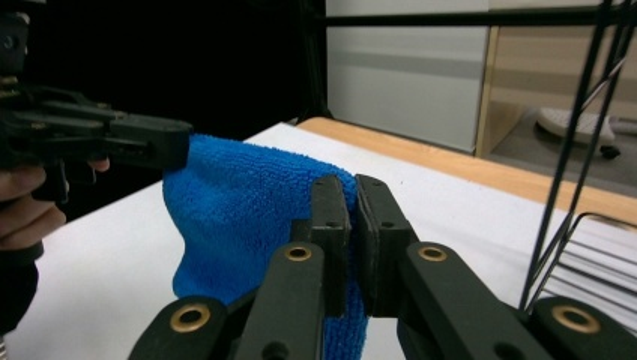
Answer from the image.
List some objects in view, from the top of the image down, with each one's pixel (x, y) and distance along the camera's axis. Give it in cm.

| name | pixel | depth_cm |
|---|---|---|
| white cabinet | [419, 83] | 152.3 |
| black wire rack | [595, 264] | 30.4 |

